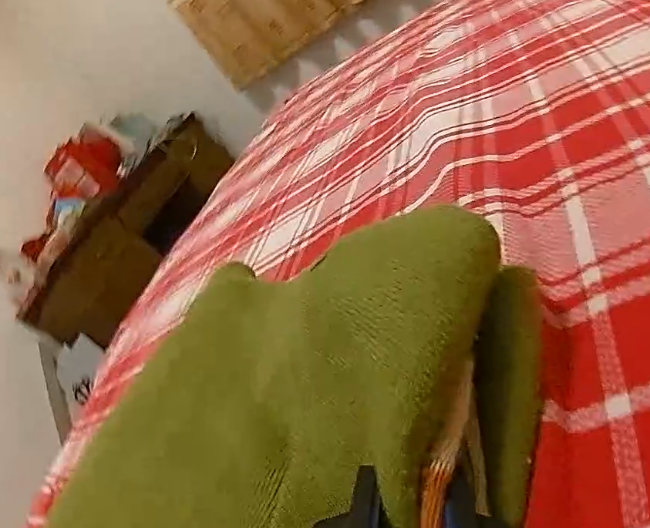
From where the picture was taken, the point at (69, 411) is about 174.5 cm away.
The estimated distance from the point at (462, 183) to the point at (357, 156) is 18.9 cm.
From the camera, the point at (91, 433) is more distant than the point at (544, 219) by 24.3 cm.
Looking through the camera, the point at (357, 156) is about 42.1 cm away.
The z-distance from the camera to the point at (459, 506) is 8.7 cm.
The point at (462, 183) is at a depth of 24.6 cm.
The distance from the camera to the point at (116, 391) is 44.6 cm.
